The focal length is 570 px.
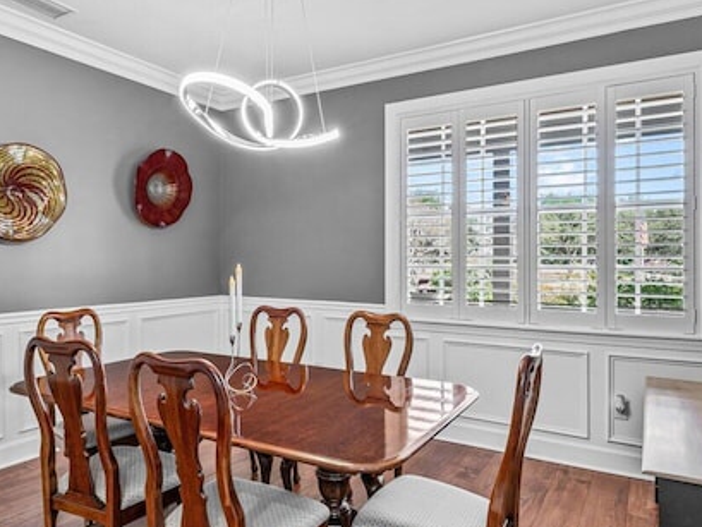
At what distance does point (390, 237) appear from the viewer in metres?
4.26

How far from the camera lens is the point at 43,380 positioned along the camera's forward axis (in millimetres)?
2394

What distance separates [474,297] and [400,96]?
156 cm

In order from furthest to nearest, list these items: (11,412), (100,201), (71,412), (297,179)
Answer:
(297,179) → (100,201) → (11,412) → (71,412)

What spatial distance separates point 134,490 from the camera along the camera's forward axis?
1989 millimetres

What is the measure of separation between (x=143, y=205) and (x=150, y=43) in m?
1.16

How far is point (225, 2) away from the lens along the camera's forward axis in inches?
126

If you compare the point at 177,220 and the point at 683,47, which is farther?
the point at 177,220

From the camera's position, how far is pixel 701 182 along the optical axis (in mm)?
3404

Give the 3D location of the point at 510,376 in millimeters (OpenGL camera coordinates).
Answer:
(1032, -745, -3912)

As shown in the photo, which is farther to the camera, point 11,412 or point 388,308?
point 388,308

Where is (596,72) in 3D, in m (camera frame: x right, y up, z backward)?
(1.46, 1.15, -3.64)

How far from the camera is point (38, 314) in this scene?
343 centimetres

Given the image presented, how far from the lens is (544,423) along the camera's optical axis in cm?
380

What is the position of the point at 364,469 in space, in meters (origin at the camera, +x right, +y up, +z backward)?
(0.03, -0.58, -1.61)

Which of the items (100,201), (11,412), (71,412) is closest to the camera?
(71,412)

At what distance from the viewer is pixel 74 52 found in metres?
3.65

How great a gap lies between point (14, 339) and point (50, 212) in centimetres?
82

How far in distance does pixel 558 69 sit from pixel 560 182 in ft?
2.36

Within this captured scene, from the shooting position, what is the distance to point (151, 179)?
425 cm

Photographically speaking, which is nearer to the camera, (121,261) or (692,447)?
(692,447)

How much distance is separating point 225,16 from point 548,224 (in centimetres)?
238

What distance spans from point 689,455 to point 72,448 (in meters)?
2.11
